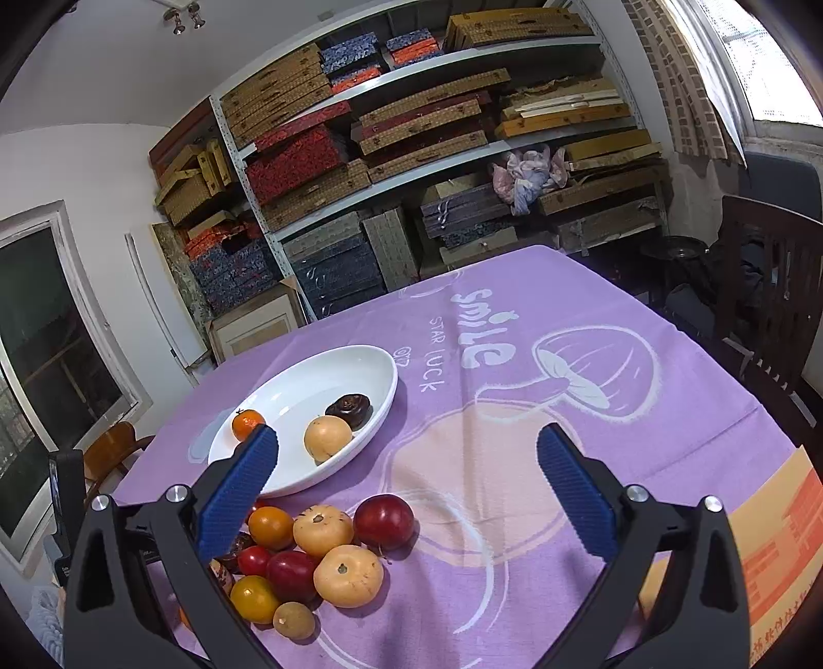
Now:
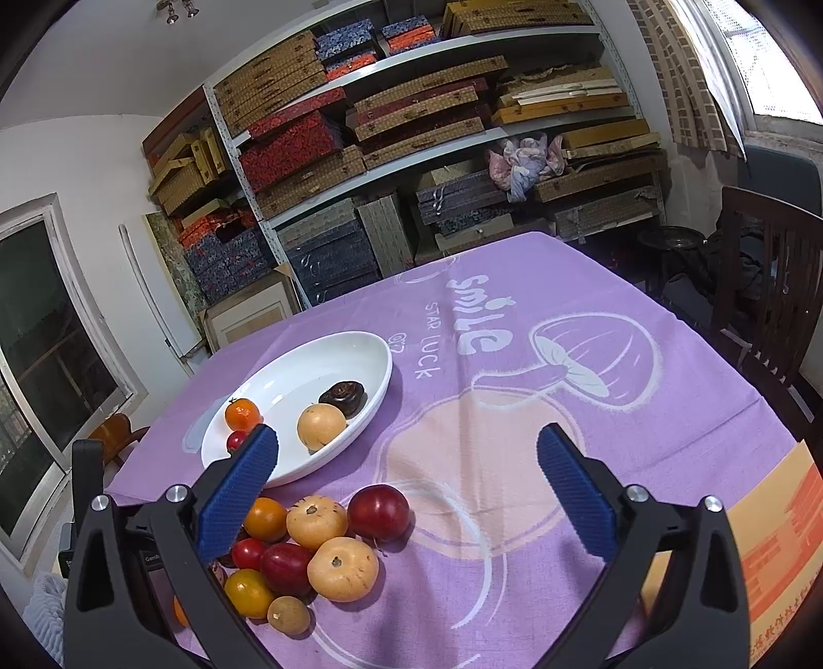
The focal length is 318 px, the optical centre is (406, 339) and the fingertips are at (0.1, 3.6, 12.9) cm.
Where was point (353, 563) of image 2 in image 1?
[358, 570]
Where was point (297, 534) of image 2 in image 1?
[303, 542]
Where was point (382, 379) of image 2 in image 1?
[388, 391]
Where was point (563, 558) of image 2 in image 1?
[563, 566]
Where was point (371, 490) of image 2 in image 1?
[377, 500]
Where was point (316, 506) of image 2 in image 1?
[322, 515]
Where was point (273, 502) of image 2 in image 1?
[280, 511]
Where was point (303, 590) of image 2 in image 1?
[309, 596]
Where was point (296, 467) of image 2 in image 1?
[302, 477]
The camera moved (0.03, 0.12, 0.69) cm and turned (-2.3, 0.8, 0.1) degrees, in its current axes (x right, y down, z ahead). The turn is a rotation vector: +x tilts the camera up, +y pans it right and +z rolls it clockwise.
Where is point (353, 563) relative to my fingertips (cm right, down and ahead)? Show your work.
Same point in image 1: (358, 570)
Lens distortion: too large to triangulate
Depth: about 14.7 cm
Right of the camera: about -3.0 cm
Down from the camera: about 12.9 cm
From the fingertips = (right, down, depth) - fingertips = (-3.0, 12.9, 14.7) - (0.1, 3.6, 12.9) = (-3.1, 9.3, 1.8) cm
Between the fingers? no
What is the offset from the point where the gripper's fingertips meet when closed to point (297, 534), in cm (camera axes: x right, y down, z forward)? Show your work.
Same point in image 1: (303, 542)
Lens distortion: too large to triangulate
Depth: about 17.5 cm
Right of the camera: about -7.3 cm
Down from the camera: about 13.2 cm
From the fingertips = (right, down, depth) - fingertips = (-7.3, 13.2, 17.5) - (0.1, 3.6, 12.9) = (-7.4, 9.6, 4.6) cm
Between the fingers? no
